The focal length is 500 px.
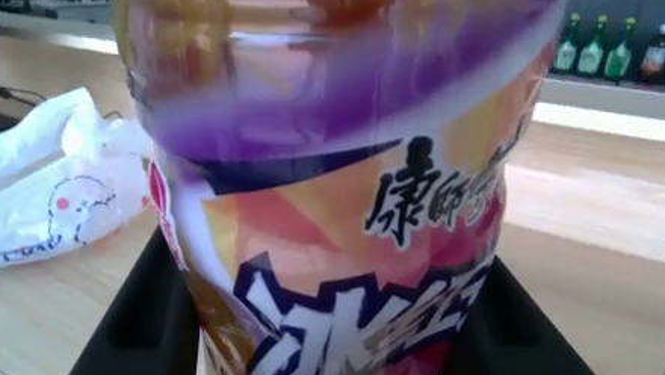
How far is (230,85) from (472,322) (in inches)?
2.35

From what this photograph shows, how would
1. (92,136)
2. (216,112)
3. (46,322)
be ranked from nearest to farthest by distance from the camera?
(216,112)
(46,322)
(92,136)

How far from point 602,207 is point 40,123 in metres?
0.696

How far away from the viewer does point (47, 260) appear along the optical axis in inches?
19.17

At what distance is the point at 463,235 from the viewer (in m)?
0.077

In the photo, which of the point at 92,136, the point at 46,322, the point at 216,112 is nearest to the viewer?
the point at 216,112

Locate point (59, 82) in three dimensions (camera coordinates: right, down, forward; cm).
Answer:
(-55.8, -21.6, 96.6)

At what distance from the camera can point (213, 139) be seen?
0.208ft

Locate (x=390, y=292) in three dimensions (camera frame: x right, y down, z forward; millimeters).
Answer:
(9, 16, 76)

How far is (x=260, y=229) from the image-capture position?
0.069m

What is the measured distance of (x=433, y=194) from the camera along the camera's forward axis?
0.229ft

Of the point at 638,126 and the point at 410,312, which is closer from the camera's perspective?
the point at 410,312

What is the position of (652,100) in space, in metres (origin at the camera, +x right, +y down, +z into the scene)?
(0.317, -0.086, 0.541)

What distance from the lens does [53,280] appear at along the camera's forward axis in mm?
457

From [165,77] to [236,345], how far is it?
4.7cm

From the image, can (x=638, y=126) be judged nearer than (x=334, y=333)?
No

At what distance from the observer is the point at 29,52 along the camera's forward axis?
0.970 m

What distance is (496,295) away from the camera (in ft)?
0.316

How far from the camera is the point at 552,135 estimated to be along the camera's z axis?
1.912ft

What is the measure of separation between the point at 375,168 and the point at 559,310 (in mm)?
478

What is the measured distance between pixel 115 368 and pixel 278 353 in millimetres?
26

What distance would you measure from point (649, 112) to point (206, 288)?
52.2 centimetres

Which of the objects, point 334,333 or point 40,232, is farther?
point 40,232
